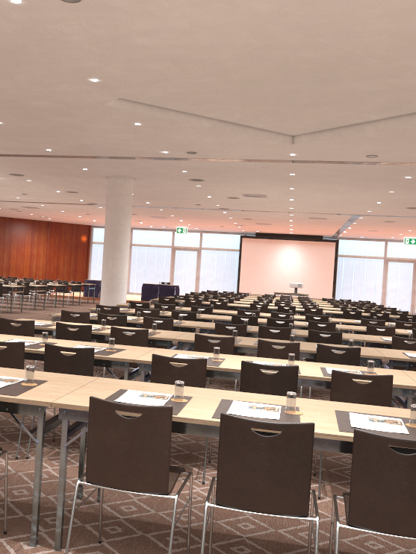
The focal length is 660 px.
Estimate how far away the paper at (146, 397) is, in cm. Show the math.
Endpoints: (114, 400), (172, 396)
Real size ≈ 34.6 cm
Size in pixels = √((172 − 114)² + (400 − 396)²) = 58 px
Distance from the camera = focal length × real size ÷ size in pixels = 660 × 34.6 ÷ 58 = 393.7 cm
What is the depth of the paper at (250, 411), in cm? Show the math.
Endpoints: (229, 407), (280, 413)
Real size ≈ 29.4 cm
Size in pixels = √((280 − 229)² + (413 − 407)²) = 51 px
Distance from the camera = focal length × real size ÷ size in pixels = 660 × 29.4 ÷ 51 = 380.5 cm
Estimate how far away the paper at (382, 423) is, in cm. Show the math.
Endpoints: (349, 419), (405, 426)
Real size ≈ 31.0 cm
Size in pixels = √((405 − 349)² + (426 − 419)²) = 56 px
Distance from the camera = focal length × real size ÷ size in pixels = 660 × 31.0 ÷ 56 = 365.4 cm
